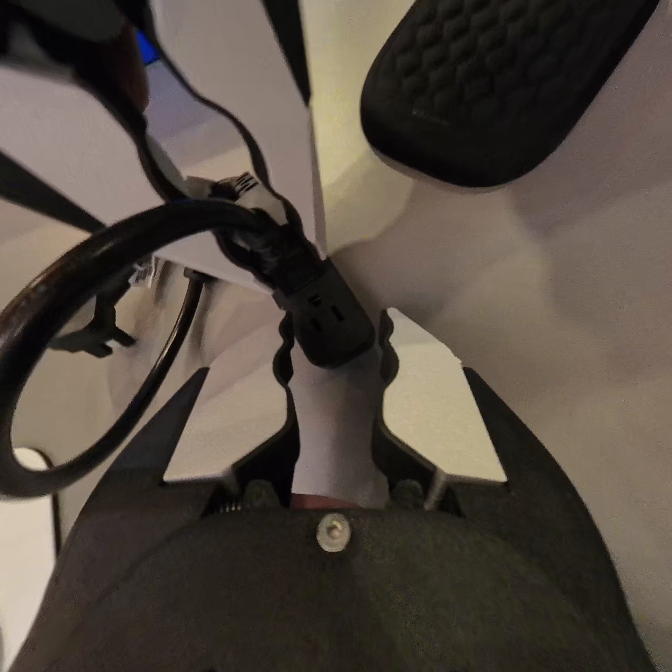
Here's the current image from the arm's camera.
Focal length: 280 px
Q: Let me check the distance from the surface at (642,625) to the surface at (635,35).
A: My estimate is 29 centimeters.
Q: Let me know the depth of the surface at (16,639).
A: About 17 centimeters.
Q: farther from camera: the surface at (635,35) than the surface at (642,625)?
A: yep
Q: What is the depth value of the surface at (277,15)?
A: 7 centimeters or so.
Q: More than 2 centimeters between the camera and the surface at (280,577)?
A: yep
Q: What's the camera depth reading for the surface at (567,345)?
A: Roughly 14 centimeters.
Q: What's the distance between the surface at (16,639) and the surface at (277,15)?
A: Approximately 33 centimeters.
